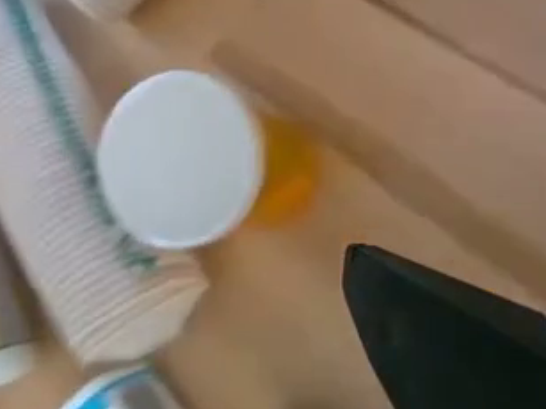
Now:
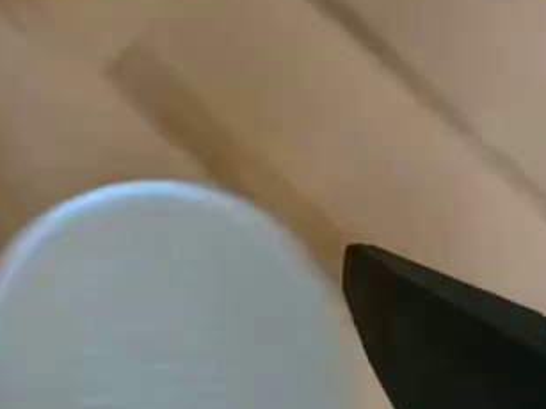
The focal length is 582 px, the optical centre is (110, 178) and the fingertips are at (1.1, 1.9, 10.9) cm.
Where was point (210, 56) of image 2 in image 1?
[272, 36]
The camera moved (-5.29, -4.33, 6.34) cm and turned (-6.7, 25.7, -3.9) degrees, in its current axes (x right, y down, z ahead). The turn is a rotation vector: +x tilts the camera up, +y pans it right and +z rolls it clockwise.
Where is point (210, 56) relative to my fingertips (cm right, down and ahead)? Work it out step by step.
Match in image 1: (272, 36)
Lens distortion: small
Without the rotation = (272, 36) rotated by (6.7, -25.7, 3.9) degrees = (19, -32)
Shift in x = 19 − 210 = -191 px
Pixels from centre = 19 − 110 = -91 px
Depth = (focal length × move right − pixels from centre × move ahead) ÷ shift = (582 × (-5.29) − (-91) × 6.34) ÷ (-191) = (-3078.78 − (-576.94)) ÷ (-191) = -2501.84 ÷ (-191) = 13.1 cm
Right of the camera = (x − centre x) × depth ÷ focal length = (210 − 110) × 13.1 ÷ 582 = 2.3 cm
Down from the camera = (y − centre y) × depth ÷ focal length = (56 − 178) × 13.1 ÷ 582 = -2.7 cm
Offset = (right, down, depth) − fingertips = (2.3, -2.7, 13.1) − (1.1, 1.9, 10.9) = (1.2, -4.6, 2.2) cm
Would the fingertips close on that exact spot? no
